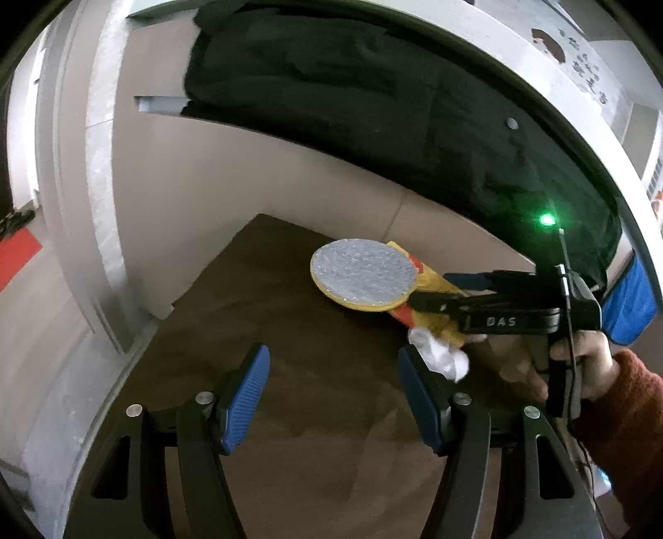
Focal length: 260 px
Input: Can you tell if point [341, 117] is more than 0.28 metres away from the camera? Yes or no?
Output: No
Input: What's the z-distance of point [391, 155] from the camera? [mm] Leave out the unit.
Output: 235
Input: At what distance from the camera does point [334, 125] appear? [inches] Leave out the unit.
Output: 9.0
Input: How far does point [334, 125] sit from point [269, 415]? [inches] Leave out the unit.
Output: 10.3
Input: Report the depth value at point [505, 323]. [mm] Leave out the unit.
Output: 146
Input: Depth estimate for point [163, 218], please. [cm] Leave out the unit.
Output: 34.8
